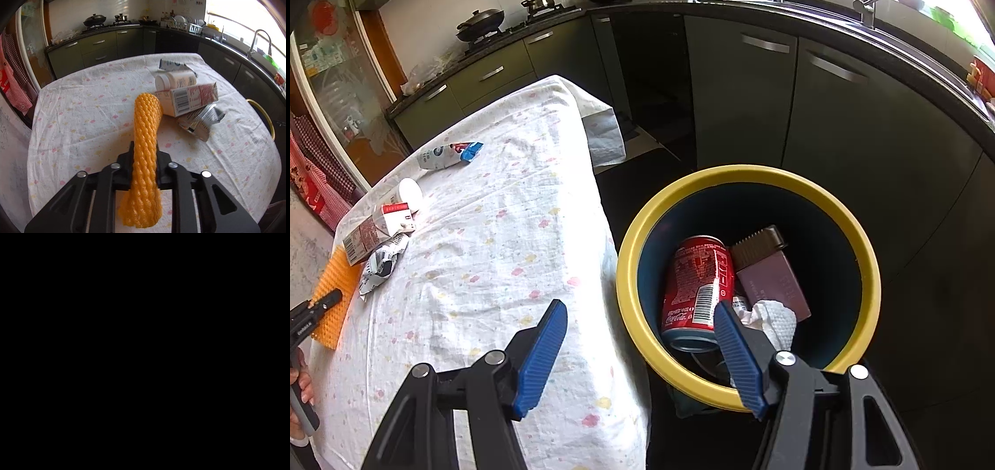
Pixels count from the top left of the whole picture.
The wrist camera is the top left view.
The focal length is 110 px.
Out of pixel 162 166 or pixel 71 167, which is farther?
pixel 71 167

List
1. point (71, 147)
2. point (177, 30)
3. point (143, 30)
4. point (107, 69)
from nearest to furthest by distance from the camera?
1. point (71, 147)
2. point (107, 69)
3. point (177, 30)
4. point (143, 30)

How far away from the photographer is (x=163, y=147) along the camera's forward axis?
15.1 centimetres

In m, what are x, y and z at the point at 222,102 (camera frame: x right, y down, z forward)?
(0.205, -0.041, 0.220)

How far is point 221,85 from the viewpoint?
27.4 centimetres

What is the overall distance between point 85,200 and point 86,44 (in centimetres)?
142.7

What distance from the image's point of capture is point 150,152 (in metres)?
0.089

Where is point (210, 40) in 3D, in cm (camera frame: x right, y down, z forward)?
(60.3, -68.5, 63.7)

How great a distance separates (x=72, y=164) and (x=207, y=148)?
208 millimetres

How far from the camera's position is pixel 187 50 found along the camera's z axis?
835mm

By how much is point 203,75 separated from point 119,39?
1.288 metres

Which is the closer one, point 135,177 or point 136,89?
point 135,177

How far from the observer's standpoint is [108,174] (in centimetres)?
6.7

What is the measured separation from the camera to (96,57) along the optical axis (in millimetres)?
1144

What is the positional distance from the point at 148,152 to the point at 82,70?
294 mm

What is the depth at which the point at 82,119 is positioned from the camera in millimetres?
181

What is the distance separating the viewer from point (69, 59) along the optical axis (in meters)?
0.959
